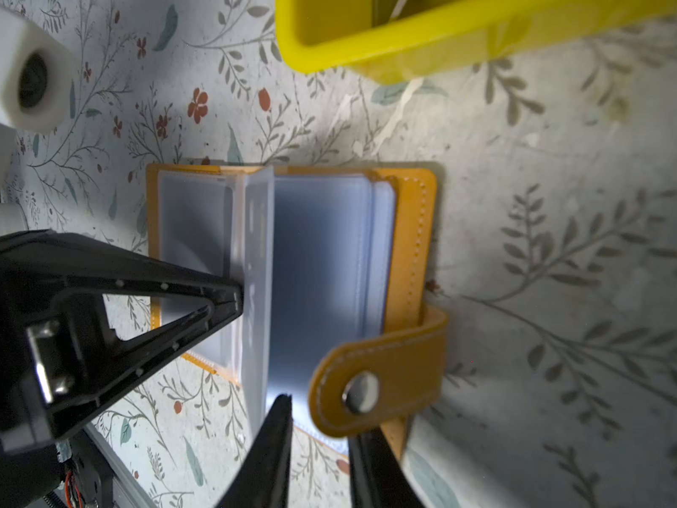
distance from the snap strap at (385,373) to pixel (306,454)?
About 0.089 m.
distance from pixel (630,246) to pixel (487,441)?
About 0.064 m.
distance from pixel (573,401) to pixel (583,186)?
About 0.053 m.
